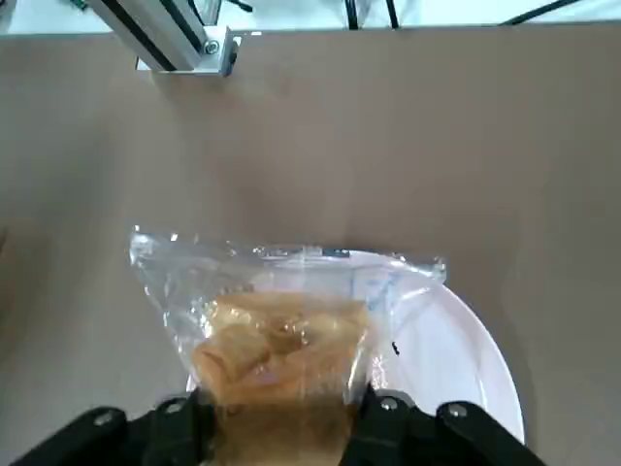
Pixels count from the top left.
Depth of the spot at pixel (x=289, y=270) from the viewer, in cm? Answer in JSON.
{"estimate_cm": 26.4}

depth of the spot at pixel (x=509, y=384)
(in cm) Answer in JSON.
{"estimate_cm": 19.3}

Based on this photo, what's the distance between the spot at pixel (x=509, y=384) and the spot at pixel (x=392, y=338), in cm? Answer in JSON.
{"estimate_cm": 6.4}

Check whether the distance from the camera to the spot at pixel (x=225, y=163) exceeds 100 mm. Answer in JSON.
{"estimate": true}

